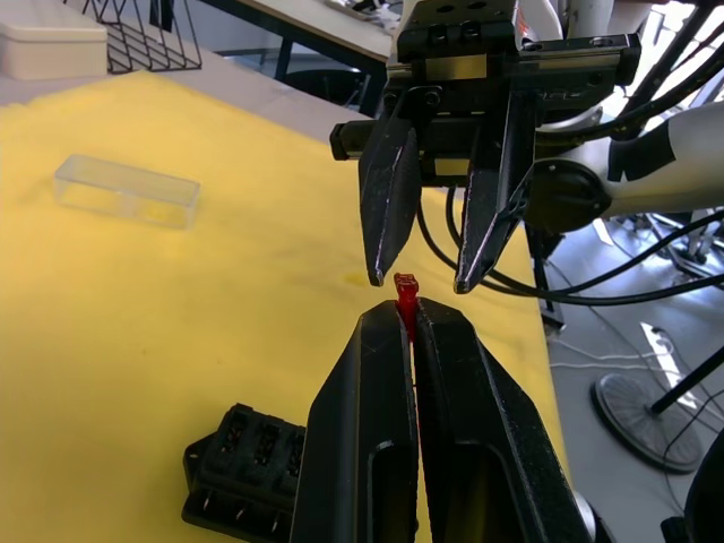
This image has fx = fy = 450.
So how far away from us is pixel (208, 279) in this picture? In centimetres, please.
Answer:
29.9
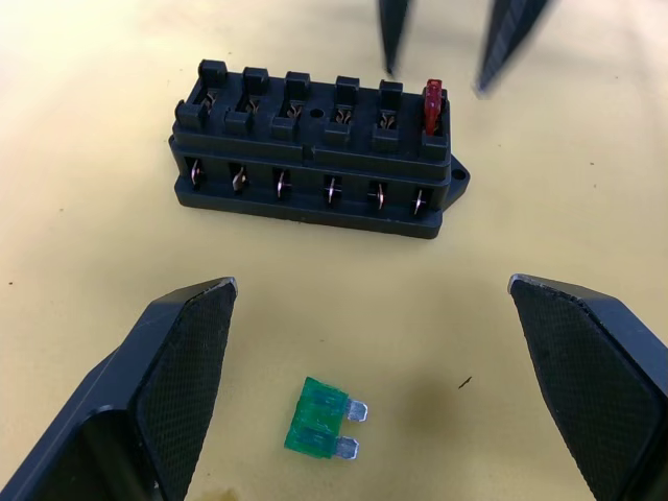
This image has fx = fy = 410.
So how far away from us is pixel (179, 23) in this picture? In centimetres, please.
Answer:
21.6
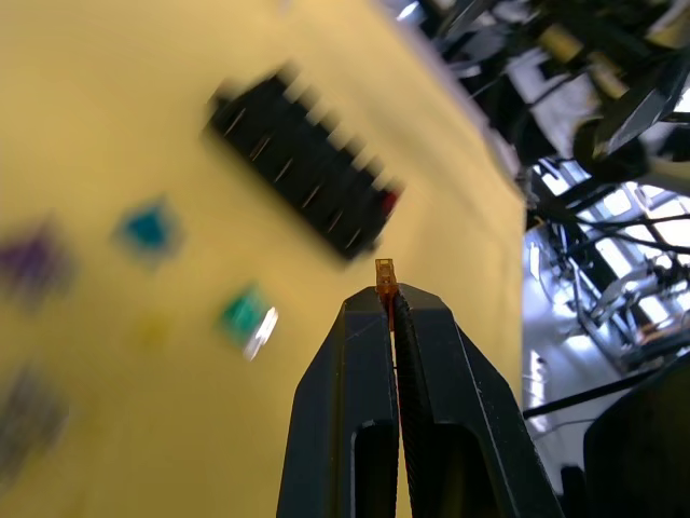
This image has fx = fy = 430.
So how far away from us is pixel (274, 155) in this picture? In centimetres, please.
Answer:
19.5
